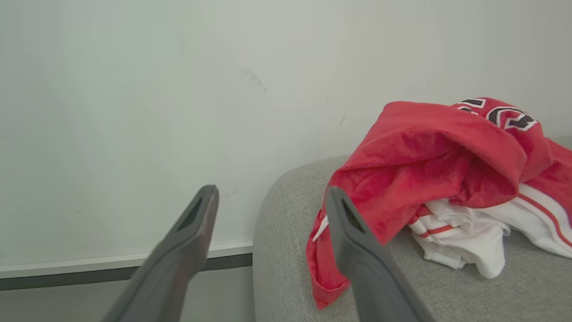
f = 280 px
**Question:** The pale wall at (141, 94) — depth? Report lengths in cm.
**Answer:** 43.4

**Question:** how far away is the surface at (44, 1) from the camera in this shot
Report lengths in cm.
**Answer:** 35.8

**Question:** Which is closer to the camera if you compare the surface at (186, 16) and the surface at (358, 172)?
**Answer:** surface at (358, 172)

